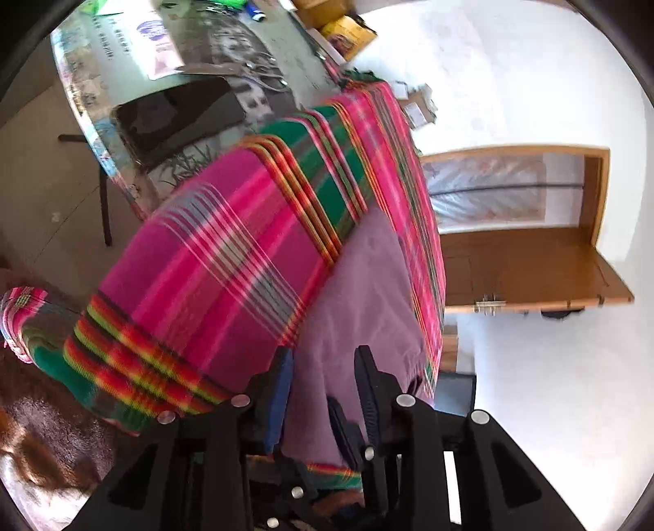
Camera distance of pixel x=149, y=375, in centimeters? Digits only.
8.0
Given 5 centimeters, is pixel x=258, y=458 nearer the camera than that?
Nope.
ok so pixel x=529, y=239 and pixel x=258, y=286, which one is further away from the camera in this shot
pixel x=529, y=239
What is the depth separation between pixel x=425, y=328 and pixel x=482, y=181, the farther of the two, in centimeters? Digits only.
100.7
